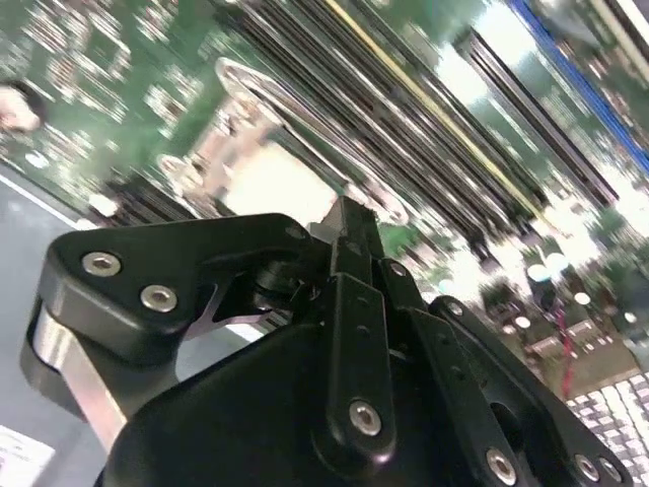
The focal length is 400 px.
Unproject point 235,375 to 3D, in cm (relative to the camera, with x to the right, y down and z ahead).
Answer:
(-1.5, 2.3, 6.7)

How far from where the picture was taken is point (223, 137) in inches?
6.75

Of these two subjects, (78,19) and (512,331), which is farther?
(512,331)

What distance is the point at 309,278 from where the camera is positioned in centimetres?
11.8

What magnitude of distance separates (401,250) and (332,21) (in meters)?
0.107

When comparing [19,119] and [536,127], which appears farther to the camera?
[19,119]

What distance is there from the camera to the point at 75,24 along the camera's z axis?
0.158 meters

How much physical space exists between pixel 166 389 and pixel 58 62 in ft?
0.546

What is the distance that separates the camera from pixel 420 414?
77mm

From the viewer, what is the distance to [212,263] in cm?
8.7

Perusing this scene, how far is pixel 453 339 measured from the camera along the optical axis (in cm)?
9.4

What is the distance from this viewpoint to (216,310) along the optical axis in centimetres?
10.2

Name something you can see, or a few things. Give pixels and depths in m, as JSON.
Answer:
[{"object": "cpu", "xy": [276, 186], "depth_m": 0.180}]

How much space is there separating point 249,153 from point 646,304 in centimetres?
19.6

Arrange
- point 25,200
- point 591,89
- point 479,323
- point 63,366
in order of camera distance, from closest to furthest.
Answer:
point 63,366
point 479,323
point 591,89
point 25,200

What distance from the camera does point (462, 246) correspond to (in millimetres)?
193

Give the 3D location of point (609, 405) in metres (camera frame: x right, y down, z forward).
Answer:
(0.129, 0.073, 0.178)

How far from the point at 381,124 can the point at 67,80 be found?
0.451ft
